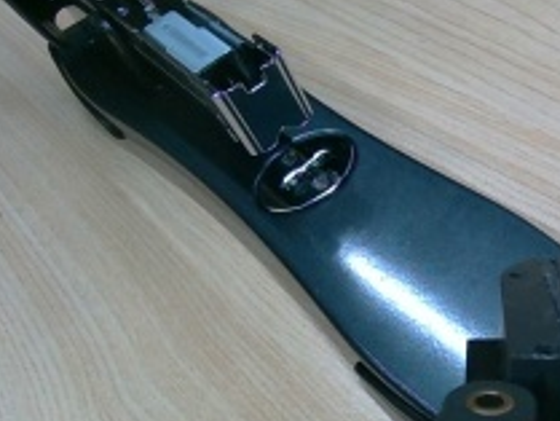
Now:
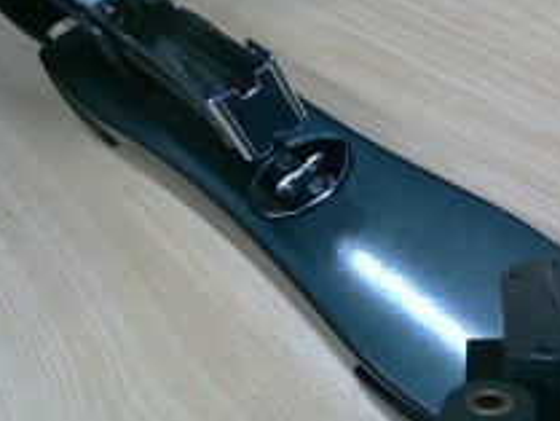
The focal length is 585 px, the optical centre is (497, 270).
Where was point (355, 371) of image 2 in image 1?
[355, 368]
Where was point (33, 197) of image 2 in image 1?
[24, 198]
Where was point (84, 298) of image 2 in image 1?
[76, 300]
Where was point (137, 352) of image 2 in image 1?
[130, 353]
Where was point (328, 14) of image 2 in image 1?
[319, 14]
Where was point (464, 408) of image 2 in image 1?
on the gripper
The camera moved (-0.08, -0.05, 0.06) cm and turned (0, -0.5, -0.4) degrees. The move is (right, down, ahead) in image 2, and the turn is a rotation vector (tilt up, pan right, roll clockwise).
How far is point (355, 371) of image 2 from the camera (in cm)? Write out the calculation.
Match in image 1: (355, 368)
Lens distortion: small
With the camera's turn undone = (355, 368) rotated by (0, 0.5, 0.4) degrees = (360, 367)
Disparity in x = 360 - 355 = 5 px, too small to triangulate
Depth ≈ 13.1 cm
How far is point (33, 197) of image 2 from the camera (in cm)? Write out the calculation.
Match in image 1: (24, 198)
Lens distortion: too large to triangulate
Depth ≈ 18.5 cm
